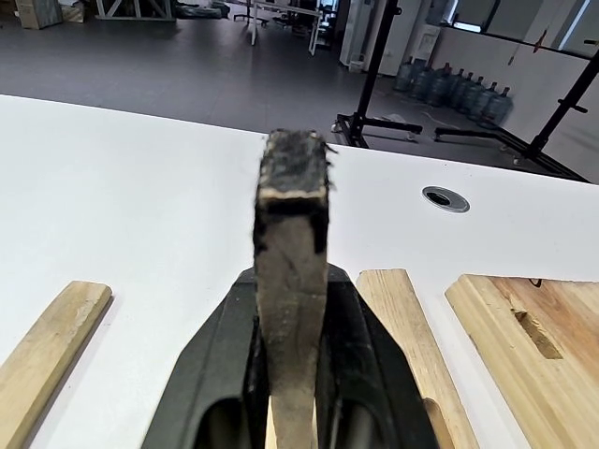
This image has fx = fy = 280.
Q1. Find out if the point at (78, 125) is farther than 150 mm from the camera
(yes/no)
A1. Yes

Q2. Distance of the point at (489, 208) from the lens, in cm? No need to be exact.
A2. 37

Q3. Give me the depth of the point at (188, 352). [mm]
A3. 59

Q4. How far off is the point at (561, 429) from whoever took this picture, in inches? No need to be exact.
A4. 6

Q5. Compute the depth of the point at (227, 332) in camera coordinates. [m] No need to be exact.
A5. 0.06

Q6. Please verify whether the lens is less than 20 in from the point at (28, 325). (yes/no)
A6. Yes

